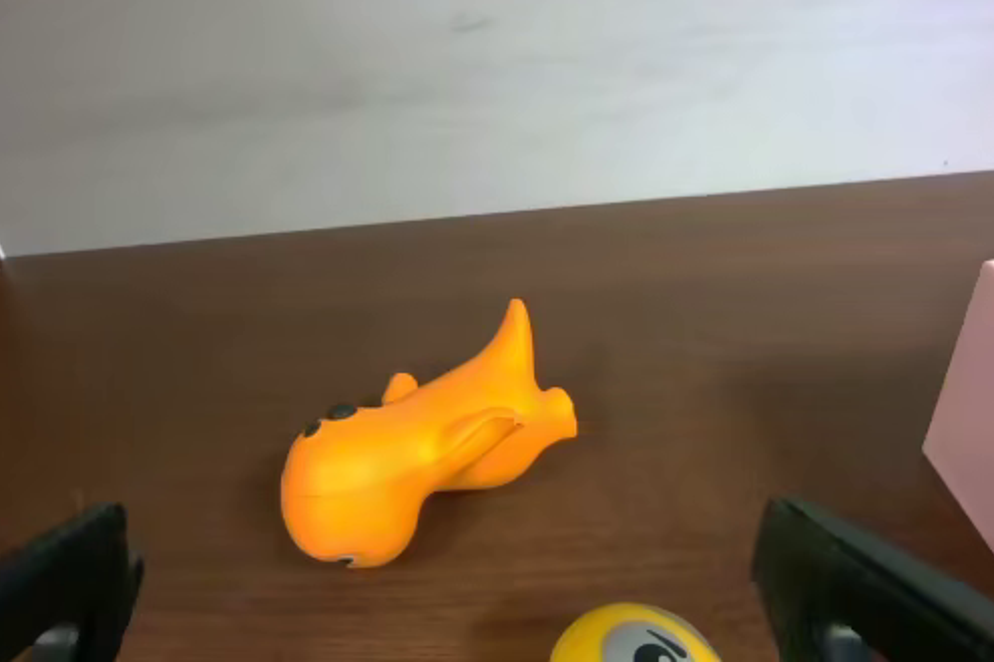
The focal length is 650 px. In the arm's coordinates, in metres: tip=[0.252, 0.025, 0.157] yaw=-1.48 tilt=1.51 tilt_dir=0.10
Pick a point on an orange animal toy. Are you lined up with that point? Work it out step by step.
Orange animal toy: pixel (418, 456)
Spot straight below the gripper: below the picture
Error right in the picture ≈ -0.028 m
Error up in the picture ≈ 0.142 m
Picture right, in the arm's axes = (cos(yaw), sin(yaw)) = (cos(-1.48), sin(-1.48)) = (0.091, -0.996)
Picture up, in the arm's axes = (-sin(yaw), cos(yaw)) = (0.996, 0.091)
Move = error right · picture right + error up · picture up = -0.028 · (0.091, -0.996) + 0.142 · (0.996, 0.091) = (0.139, 0.041) m
Target = tip + move = (0.252, 0.025) + (0.139, 0.041) = (0.391, 0.066) m
Length of the move = √(0.139² + 0.041²) = 0.145 m
Lined up (within 0.02 m)? 0.145 ≥ 0.02, so no
